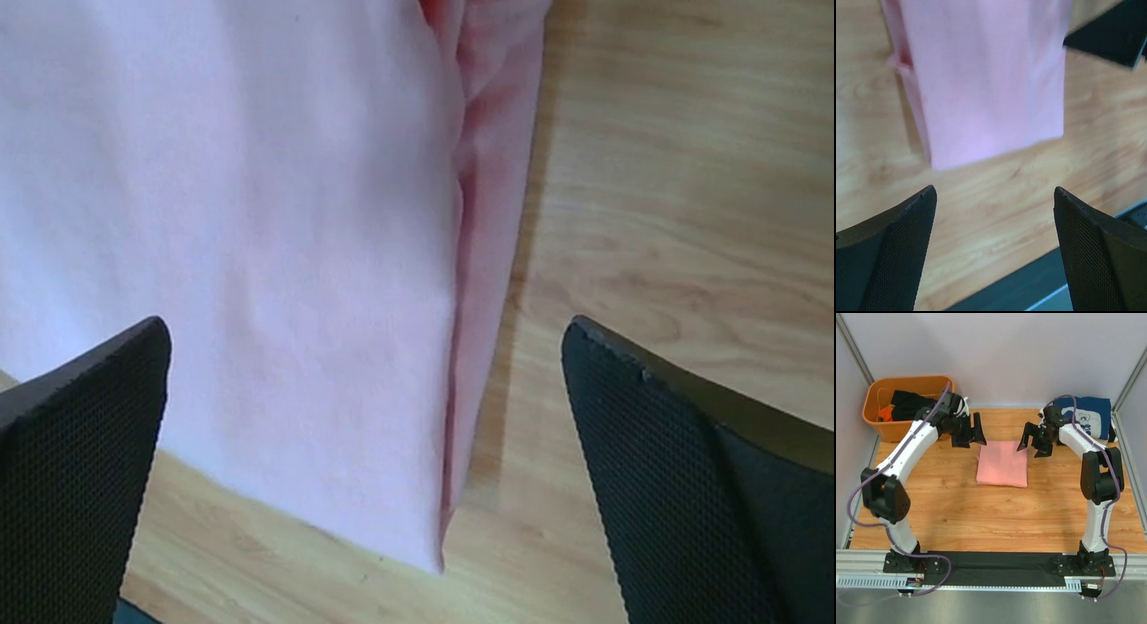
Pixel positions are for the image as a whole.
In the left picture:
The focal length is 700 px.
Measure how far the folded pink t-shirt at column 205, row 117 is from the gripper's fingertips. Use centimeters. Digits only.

7.8

